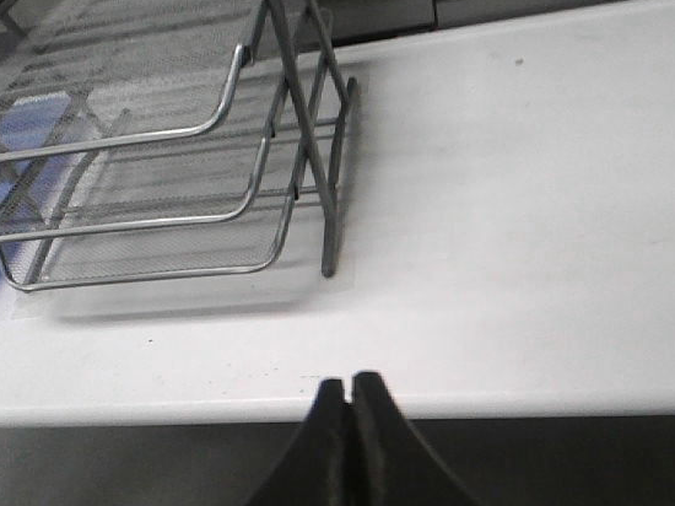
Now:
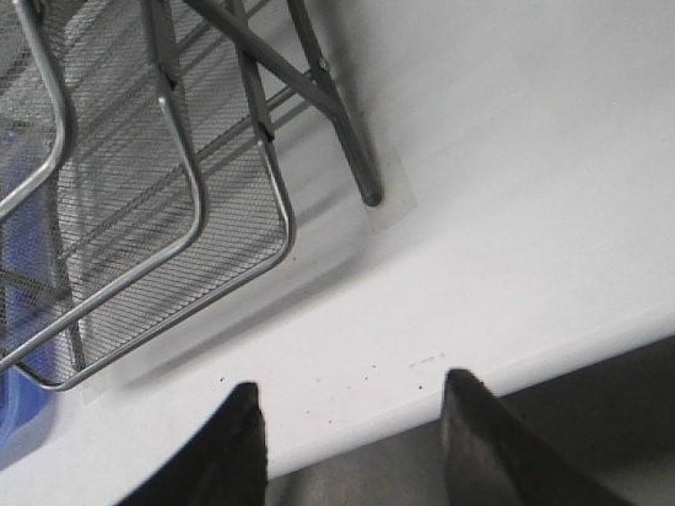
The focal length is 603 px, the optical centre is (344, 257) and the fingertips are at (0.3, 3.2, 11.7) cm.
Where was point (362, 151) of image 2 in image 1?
[334, 244]
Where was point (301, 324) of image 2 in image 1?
[236, 326]
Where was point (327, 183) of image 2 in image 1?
[300, 252]
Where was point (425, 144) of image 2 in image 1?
[374, 258]
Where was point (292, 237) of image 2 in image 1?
[273, 260]
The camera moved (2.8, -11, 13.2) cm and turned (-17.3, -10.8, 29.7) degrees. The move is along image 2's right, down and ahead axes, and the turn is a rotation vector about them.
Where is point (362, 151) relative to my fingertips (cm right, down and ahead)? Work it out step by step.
In image 1: (334, 244)
Lens distortion: small
Without the rotation = (334, 244) rotated by (17.3, 10.8, -29.7) degrees = (392, 38)
Disparity in y = 38 - 151 = -113 px
Pixels from centre = 38 - 257 = -219 px
Depth = (focal length * move down - pixels from centre * move ahead) / disparity = (603 * (-11) - (-219) * 13.2) / (-113) = (-6633 - (-2890.8)) / (-113) = -3742.2 / (-113) = 33.1 cm
Right of the camera = (x - centre x) * depth / focal length = (362 - 344) * 33.1 / 603 = 1.0 cm
Down from the camera = (y - centre y) * depth / focal length = (151 - 257) * 33.1 / 603 = -5.8 cm
From the fingertips = (right, down, depth) - fingertips = (1.0, -5.8, 33.1) - (0.3, 3.2, 11.7) = (0.7, -9.0, 21.4) cm
Between the fingers? no
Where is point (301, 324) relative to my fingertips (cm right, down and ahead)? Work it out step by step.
In image 1: (236, 326)
Lens distortion: small
Without the rotation = (236, 326) rotated by (17.3, 10.8, -29.7) degrees = (348, 166)
Disparity in y = 166 - 324 = -158 px
Pixels from centre = 166 - 257 = -91 px
Depth = (focal length * move down - pixels from centre * move ahead) / disparity = (603 * (-11) - (-91) * 13.2) / (-158) = (-6633 - (-1201.2)) / (-158) = -5431.8 / (-158) = 34.4 cm
Right of the camera = (x - centre x) * depth / focal length = (301 - 344) * 34.4 / 603 = -2.5 cm
Down from the camera = (y - centre y) * depth / focal length = (324 - 257) * 34.4 / 603 = 3.8 cm
From the fingertips = (right, down, depth) - fingertips = (-2.5, 3.8, 34.4) - (0.3, 3.2, 11.7) = (-2.8, 0.6, 22.7) cm
Between the fingers? no
